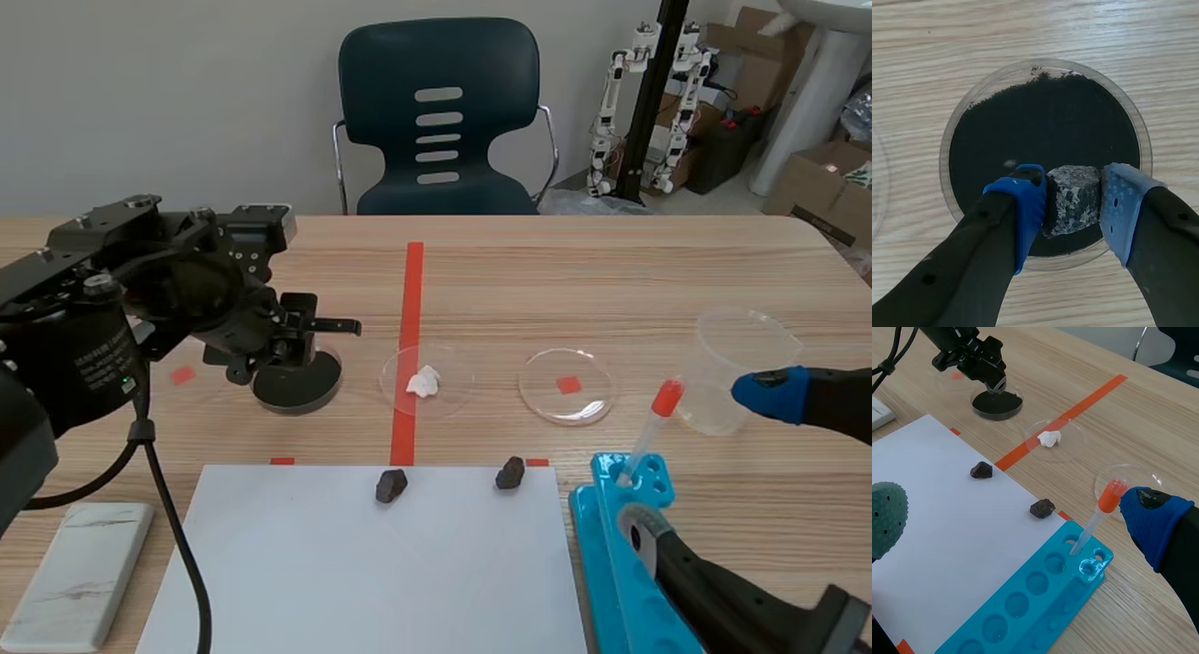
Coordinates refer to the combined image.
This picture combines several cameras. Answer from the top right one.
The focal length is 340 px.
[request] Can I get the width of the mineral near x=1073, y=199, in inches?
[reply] approximately 0.9in
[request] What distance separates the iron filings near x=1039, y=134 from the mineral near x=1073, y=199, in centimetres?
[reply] approximately 3.8cm
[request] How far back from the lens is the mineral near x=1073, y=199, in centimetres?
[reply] approximately 13.9cm
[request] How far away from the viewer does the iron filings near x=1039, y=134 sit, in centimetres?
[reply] approximately 15.8cm
